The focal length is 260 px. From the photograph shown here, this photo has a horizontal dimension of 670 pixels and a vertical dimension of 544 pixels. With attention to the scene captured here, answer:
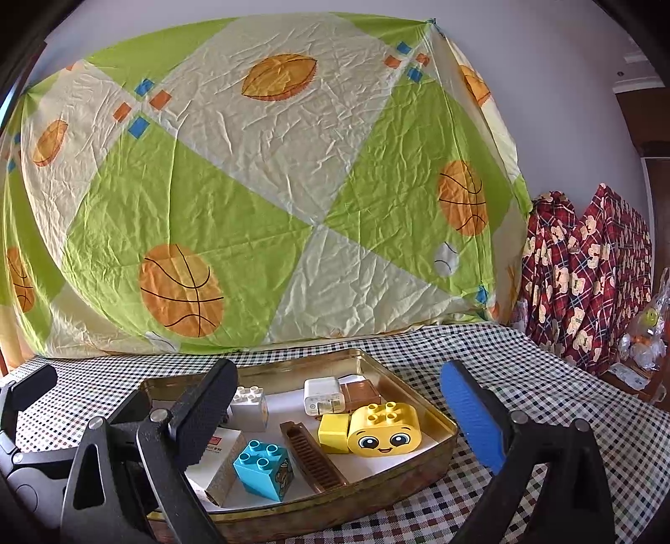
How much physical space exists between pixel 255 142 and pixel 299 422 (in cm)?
41.3

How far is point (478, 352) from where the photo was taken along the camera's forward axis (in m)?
0.37

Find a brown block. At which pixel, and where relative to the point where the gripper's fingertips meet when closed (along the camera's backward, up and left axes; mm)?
(359, 393), offset (-138, -80, -23)

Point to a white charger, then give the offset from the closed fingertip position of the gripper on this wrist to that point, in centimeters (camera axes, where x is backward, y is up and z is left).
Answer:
(323, 396), offset (-9.5, -6.4, 1.5)

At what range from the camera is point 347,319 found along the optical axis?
0.45 m

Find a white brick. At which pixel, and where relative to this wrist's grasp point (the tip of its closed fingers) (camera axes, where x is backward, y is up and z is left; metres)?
(249, 404), offset (-0.094, -0.077, 0.087)

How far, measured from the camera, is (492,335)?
1.331 ft

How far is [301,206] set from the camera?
1.305 feet

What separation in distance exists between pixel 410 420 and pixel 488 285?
42.1 centimetres

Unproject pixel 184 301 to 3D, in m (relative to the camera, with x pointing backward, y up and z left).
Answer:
(-0.370, -0.021, 0.253)

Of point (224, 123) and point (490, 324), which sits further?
point (490, 324)

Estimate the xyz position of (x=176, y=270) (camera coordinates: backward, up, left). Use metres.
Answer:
(-0.361, 0.029, 0.263)

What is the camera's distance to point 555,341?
18.54 inches

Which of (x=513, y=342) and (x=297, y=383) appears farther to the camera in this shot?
(x=513, y=342)

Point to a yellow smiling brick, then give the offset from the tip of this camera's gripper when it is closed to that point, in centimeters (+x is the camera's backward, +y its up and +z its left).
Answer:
[385, 427], offset (-5.3, -7.5, -3.7)

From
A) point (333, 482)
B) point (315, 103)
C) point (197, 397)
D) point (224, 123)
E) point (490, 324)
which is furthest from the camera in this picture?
point (490, 324)

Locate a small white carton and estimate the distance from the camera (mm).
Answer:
(218, 456), 163 mm

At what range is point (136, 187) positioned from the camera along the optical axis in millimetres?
315

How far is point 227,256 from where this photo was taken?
0.38m

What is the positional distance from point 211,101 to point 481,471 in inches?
24.62

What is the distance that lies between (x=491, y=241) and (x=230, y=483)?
0.60 m

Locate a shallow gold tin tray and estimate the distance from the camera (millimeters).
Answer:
(418, 456), 138 millimeters

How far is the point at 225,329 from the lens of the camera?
0.40 metres
